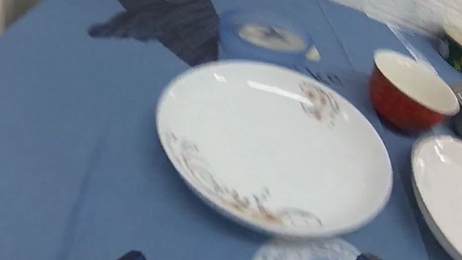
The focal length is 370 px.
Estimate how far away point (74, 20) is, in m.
0.360
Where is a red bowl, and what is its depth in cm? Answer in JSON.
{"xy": [405, 107], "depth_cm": 33.7}
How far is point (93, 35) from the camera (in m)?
0.345
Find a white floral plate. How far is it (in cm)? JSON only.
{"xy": [263, 141], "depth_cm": 29.6}
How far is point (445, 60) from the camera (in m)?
0.646
